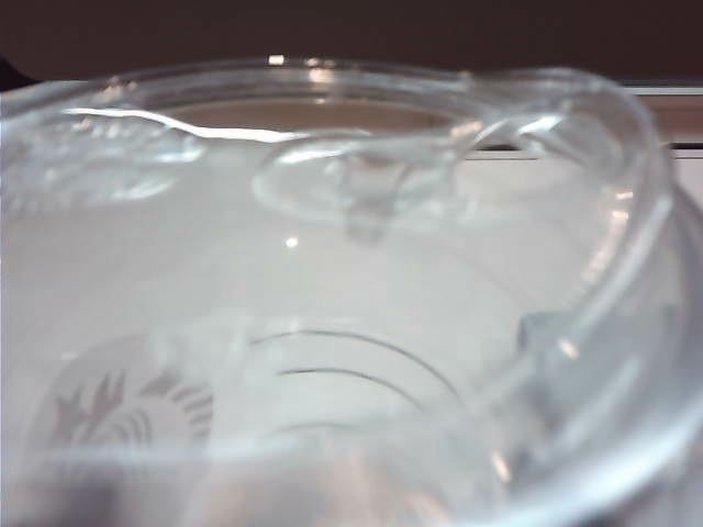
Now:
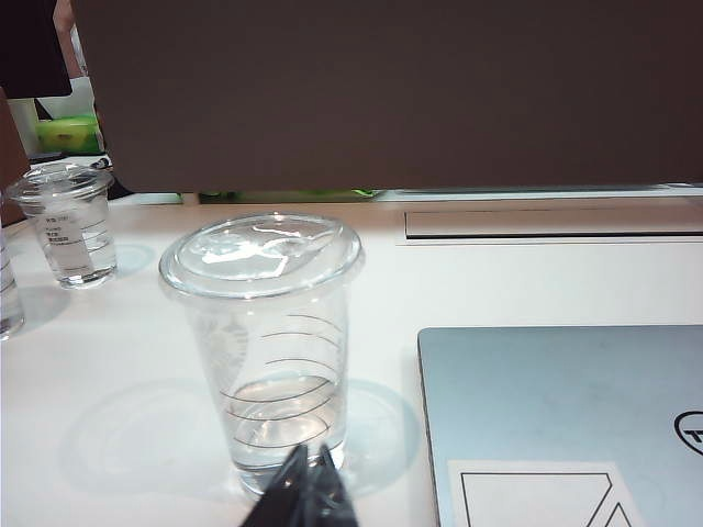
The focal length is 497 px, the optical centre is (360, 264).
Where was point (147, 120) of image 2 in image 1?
out of view
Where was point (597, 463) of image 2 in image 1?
out of view
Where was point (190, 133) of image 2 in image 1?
out of view
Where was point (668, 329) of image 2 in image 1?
out of view
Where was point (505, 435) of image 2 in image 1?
out of view
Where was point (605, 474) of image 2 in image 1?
out of view
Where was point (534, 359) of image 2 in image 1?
out of view
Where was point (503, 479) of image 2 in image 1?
out of view
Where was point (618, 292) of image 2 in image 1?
out of view
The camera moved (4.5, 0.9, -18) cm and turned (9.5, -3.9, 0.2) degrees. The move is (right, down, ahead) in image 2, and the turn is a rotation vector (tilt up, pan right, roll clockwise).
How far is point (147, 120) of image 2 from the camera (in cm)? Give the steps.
Same point in image 1: out of view, so can't triangulate
Depth by eye ≈ 65.7 cm
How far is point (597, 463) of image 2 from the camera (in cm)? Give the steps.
Same point in image 1: out of view, so can't triangulate
Depth by eye ≈ 26.5 cm
